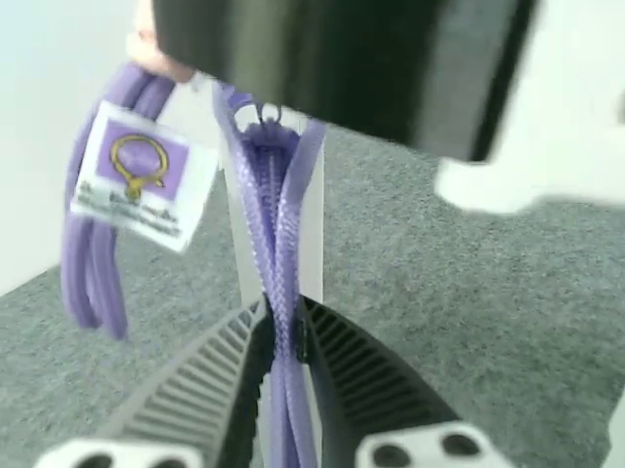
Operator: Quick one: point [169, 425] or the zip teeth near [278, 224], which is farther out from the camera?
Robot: zip teeth near [278, 224]
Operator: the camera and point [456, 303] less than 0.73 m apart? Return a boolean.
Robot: True
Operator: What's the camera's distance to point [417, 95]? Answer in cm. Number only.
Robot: 6.3
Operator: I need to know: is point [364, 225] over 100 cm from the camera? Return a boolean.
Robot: False
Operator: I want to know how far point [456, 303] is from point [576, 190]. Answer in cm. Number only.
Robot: 29.7
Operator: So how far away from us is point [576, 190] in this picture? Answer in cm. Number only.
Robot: 6.5
